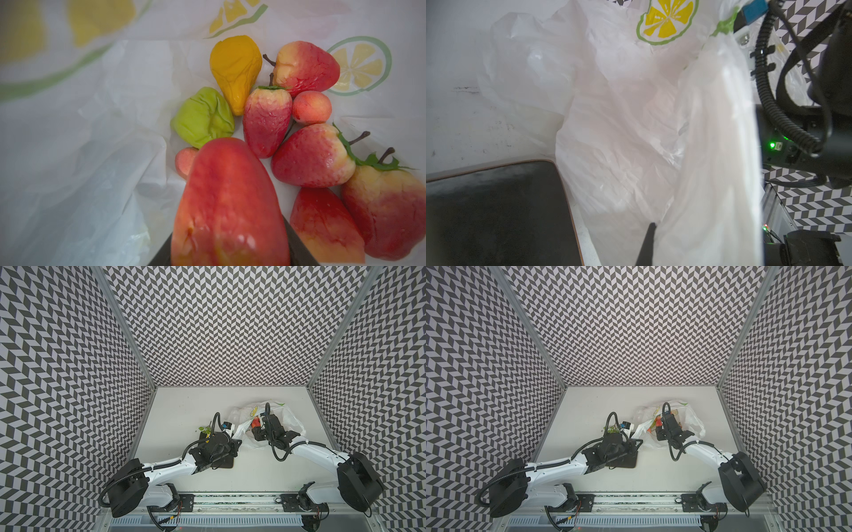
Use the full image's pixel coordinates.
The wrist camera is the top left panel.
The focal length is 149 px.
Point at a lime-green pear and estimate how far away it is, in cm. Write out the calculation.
Pixel: (202, 118)
Opposite edges: (185, 141), (225, 100)
Size in pixels = sqrt((225 - 185)^2 + (141 - 100)^2) = 57 px
True size: about 6.2 cm
Distance from the camera = focal length * true size / size in pixels = 149 * 6.2 / 57 = 16.2 cm
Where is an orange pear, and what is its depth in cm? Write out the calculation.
Pixel: (235, 69)
Opposite edges: (218, 84), (262, 62)
Size in pixels = sqrt((262 - 218)^2 + (84 - 62)^2) = 49 px
True size: about 5.5 cm
Distance from the camera = focal length * true size / size in pixels = 149 * 5.5 / 49 = 16.7 cm
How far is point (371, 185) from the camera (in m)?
0.133
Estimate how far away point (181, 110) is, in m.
0.160
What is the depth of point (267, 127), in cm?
16.0
